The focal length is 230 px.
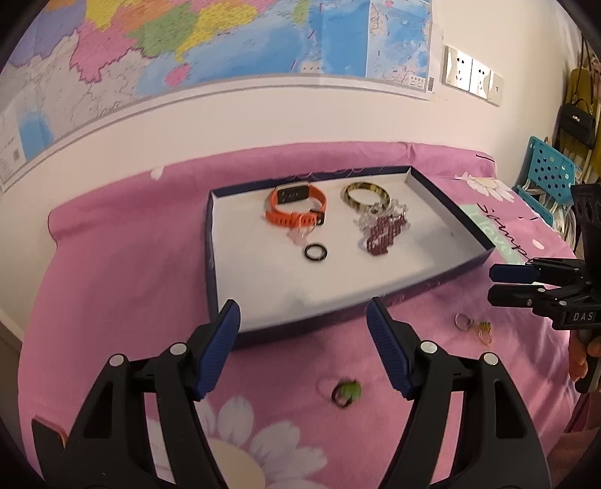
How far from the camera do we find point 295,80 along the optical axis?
270 millimetres

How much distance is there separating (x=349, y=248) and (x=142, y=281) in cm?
22.2

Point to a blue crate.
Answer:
(548, 169)

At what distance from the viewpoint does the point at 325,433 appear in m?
0.113

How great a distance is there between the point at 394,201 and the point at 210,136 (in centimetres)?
27.8

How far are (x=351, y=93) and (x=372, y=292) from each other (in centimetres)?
29.7

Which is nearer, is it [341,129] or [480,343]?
[480,343]

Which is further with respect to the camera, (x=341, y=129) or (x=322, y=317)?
(x=341, y=129)

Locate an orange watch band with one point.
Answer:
[295, 206]

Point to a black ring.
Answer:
(314,252)

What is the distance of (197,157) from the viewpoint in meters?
0.305

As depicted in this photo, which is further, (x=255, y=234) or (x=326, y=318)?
(x=255, y=234)

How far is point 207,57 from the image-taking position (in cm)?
21.2

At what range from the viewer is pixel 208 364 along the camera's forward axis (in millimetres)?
71

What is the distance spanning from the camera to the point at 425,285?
0.587 feet

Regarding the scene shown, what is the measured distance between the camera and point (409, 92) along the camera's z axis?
1.036 feet

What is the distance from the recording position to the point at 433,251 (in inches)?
9.24

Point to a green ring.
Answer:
[346, 393]

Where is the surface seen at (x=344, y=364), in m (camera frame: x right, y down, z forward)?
(0.031, 0.089, 0.152)

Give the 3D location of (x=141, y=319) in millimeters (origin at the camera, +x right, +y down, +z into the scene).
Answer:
(-148, 70, 165)

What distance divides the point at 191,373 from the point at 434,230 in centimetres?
29.2

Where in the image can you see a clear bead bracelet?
(379, 213)

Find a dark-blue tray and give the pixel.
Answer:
(211, 241)
